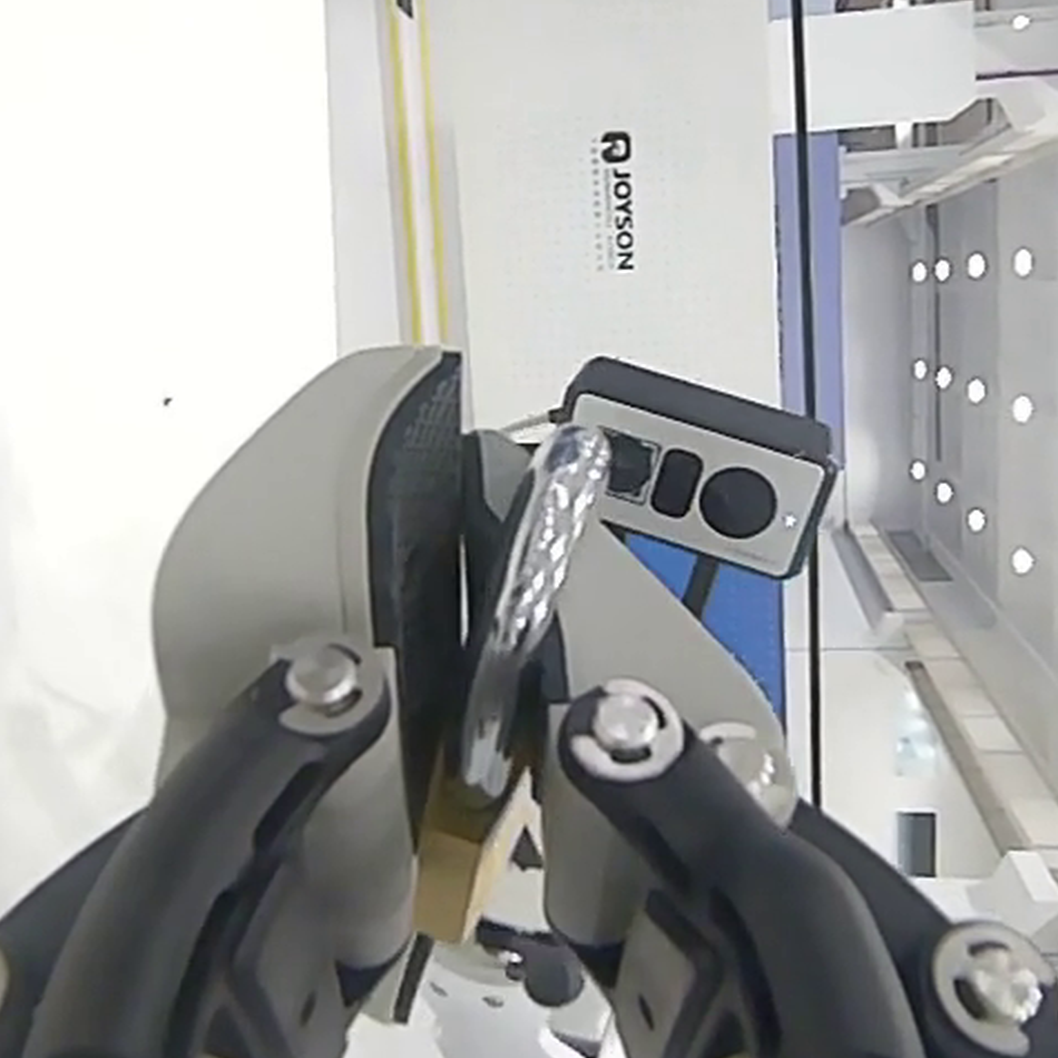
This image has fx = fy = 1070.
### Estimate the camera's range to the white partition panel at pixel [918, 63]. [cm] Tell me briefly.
476.3 cm.

